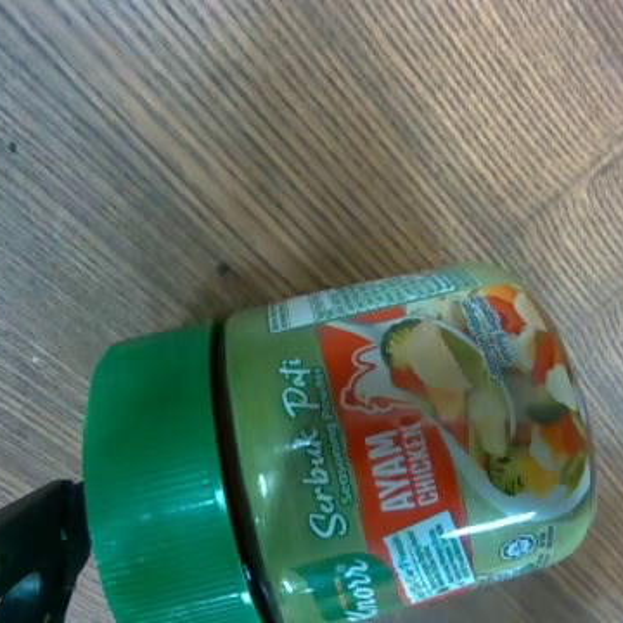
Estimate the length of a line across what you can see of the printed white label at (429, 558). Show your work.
Actual span ≈ 1.1 cm
Edges: (397, 571), (460, 547)
Apparent span = √((460 - 397)² + (571 - 547)²) = 67 px
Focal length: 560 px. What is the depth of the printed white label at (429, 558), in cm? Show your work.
Depth = focal length × actual span / apparent span = 560 × 1.1 / 67 = 9.2 cm
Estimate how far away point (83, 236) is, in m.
0.13
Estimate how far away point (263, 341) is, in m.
0.10
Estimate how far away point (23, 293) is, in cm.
13.3
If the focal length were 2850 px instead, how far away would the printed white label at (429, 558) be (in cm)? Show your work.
Depth = focal length × actual span / apparent span = 2850 × 1.1 / 67 = 46.8 cm
